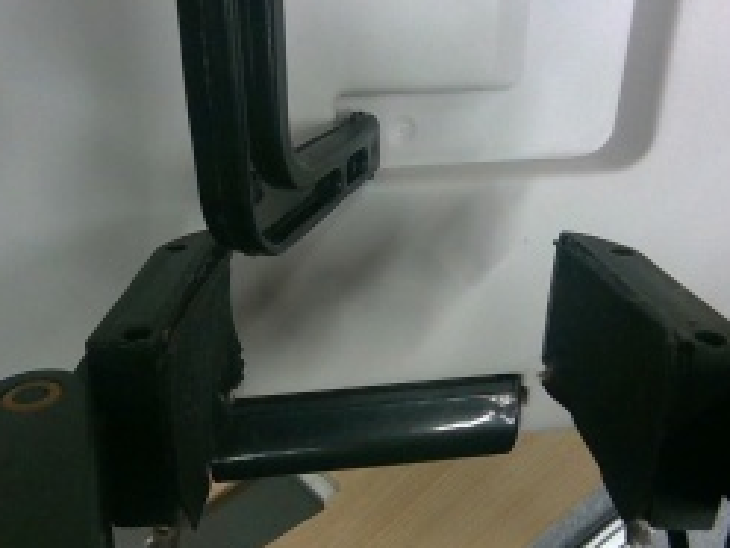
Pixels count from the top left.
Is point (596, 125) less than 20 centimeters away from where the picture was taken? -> yes
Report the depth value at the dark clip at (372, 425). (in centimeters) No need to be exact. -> roughly 13 centimeters
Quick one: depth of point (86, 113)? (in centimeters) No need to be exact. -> roughly 10 centimeters
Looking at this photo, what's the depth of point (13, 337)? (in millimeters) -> roughly 104 millimeters
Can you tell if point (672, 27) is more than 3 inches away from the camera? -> yes
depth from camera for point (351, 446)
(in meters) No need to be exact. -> roughly 0.13 meters
